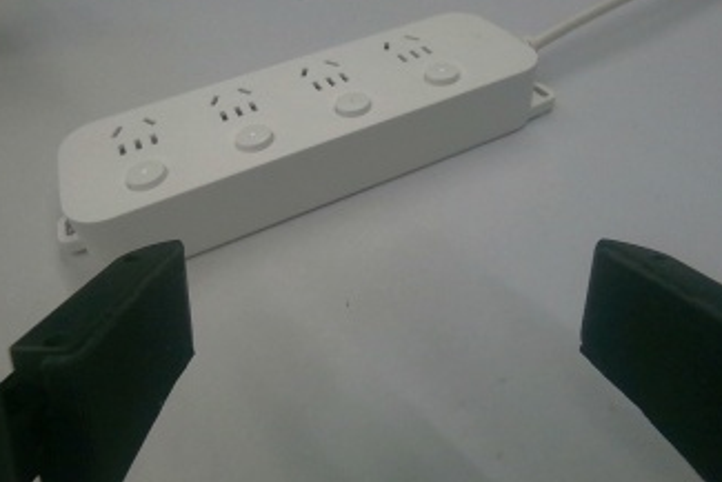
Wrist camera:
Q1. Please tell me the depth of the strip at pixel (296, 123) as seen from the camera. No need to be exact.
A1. Its depth is about 192 mm.

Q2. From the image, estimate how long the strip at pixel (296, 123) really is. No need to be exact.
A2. It's 194 mm long.

